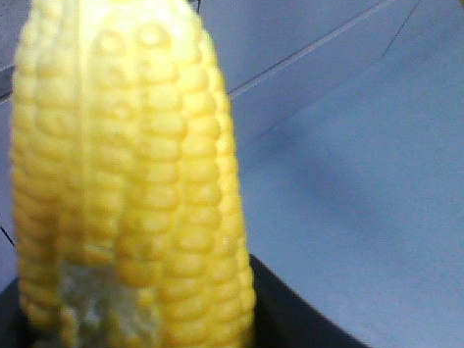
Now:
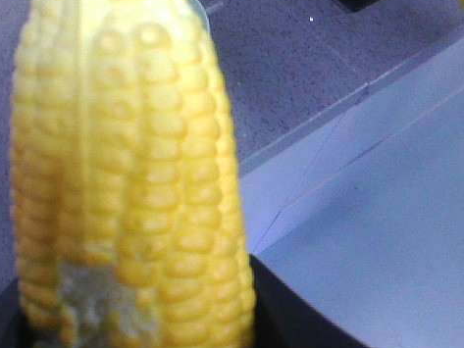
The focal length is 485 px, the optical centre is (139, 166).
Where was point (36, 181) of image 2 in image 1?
moved
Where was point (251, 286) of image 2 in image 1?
on the gripper
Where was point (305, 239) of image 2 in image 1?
hidden
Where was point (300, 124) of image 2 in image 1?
out of view
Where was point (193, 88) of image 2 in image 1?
moved
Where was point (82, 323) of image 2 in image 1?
moved
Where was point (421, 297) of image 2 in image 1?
[338, 227]
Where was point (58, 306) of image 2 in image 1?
moved
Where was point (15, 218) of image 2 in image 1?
on the gripper
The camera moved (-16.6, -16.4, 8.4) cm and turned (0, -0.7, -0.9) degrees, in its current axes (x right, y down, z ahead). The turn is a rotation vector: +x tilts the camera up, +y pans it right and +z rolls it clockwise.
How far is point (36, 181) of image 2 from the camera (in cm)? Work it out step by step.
Same point in image 1: it moved, so can't triangulate
Estimated depth ~ 8.7 cm
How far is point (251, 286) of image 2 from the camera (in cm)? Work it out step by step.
Same point in image 1: it moves with the camera, so can't triangulate
Estimated depth ~ 9.8 cm
